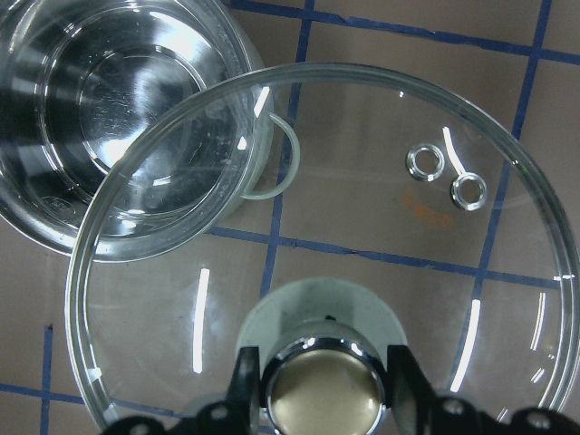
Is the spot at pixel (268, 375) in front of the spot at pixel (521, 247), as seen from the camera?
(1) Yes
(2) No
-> 1
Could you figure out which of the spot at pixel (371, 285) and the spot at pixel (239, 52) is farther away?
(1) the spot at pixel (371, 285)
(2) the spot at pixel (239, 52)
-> 1
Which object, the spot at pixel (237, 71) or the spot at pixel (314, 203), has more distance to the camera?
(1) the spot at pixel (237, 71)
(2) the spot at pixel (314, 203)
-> 2
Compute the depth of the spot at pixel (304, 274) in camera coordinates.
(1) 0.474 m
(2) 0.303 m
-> 1
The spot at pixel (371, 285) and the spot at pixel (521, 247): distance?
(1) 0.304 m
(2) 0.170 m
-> 2
